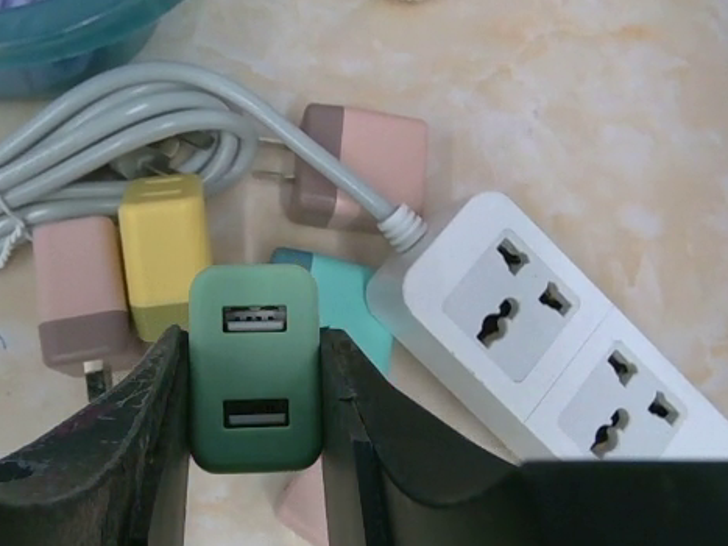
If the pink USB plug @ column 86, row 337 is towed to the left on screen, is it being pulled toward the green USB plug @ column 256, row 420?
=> no
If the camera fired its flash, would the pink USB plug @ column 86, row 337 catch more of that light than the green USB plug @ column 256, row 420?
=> no
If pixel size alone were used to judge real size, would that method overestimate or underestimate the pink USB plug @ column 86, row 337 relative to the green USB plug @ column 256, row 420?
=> underestimate
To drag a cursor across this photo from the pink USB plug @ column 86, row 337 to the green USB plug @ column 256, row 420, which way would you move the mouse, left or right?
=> right
